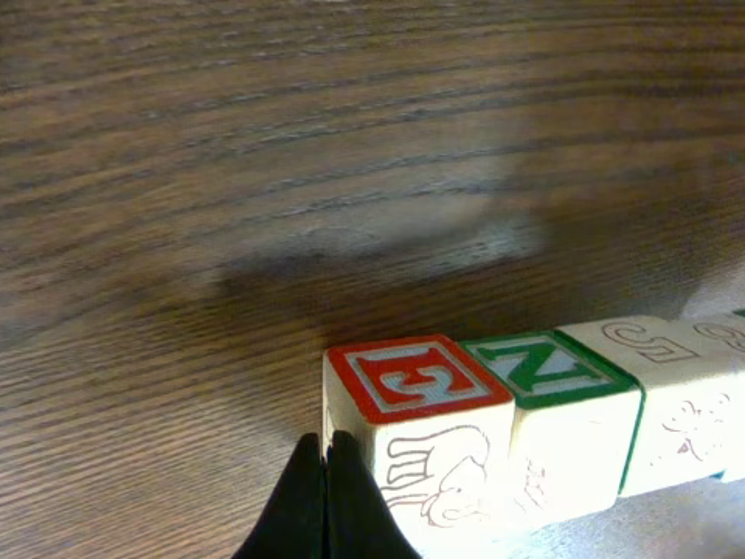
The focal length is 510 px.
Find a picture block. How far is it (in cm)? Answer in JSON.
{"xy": [576, 398], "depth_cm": 9.9}
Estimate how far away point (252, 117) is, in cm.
9.0
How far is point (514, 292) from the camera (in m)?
0.13
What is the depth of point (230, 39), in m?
0.09
